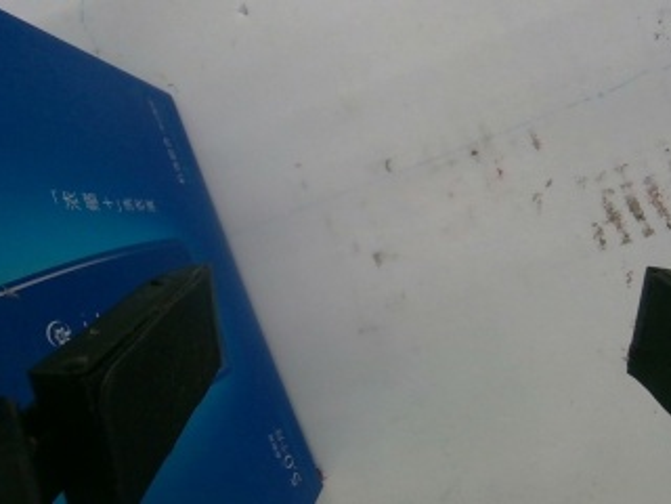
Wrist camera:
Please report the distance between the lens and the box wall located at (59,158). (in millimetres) 170 millimeters.
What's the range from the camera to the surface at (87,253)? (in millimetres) 165 millimeters.
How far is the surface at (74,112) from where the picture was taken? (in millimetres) 187 millimeters.
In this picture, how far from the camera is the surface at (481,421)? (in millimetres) 249 millimeters.
